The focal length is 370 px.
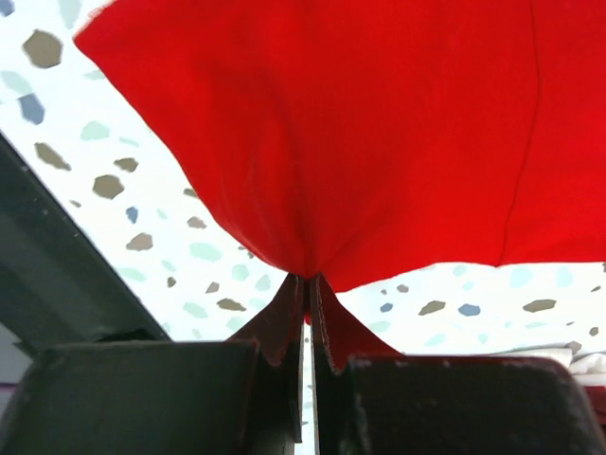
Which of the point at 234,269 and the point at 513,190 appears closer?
the point at 513,190

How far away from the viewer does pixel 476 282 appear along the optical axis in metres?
0.239

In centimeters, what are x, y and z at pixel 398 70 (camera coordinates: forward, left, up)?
(16.5, -3.9, 7.2)

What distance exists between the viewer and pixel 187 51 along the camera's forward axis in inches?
6.23

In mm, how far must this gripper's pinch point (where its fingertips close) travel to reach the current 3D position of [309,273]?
4

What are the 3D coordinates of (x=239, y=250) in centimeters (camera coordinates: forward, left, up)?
(23.2, 4.4, -1.1)

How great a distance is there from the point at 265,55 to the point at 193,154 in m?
0.059

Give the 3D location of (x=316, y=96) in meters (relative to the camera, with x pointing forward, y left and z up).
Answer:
(0.173, -0.003, 0.064)

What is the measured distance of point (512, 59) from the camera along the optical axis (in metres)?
0.161

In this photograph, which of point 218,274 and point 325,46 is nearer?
point 325,46

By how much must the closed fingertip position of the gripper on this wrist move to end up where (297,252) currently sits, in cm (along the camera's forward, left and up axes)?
(0.5, 0.4, 1.0)

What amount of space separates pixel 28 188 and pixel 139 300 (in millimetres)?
100

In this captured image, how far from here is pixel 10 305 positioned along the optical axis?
0.268 metres

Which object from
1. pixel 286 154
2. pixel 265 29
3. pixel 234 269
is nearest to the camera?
pixel 265 29

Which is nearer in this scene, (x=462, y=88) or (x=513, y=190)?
(x=462, y=88)

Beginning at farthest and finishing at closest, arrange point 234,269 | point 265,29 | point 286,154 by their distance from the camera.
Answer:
point 234,269 → point 286,154 → point 265,29

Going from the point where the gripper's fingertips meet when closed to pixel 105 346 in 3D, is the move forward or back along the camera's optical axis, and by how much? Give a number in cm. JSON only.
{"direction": "back", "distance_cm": 11.5}

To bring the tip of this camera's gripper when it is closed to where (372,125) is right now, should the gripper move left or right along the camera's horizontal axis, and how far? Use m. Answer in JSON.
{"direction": "right", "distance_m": 0.032}

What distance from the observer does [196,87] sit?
166 mm

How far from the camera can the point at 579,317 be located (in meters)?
0.254

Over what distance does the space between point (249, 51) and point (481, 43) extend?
0.325 feet

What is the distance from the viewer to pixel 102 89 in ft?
0.573

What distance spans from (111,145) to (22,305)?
163mm

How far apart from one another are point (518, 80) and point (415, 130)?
49 millimetres

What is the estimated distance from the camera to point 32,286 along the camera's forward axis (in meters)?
0.255

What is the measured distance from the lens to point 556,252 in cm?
21.8

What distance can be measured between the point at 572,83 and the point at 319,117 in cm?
11.5
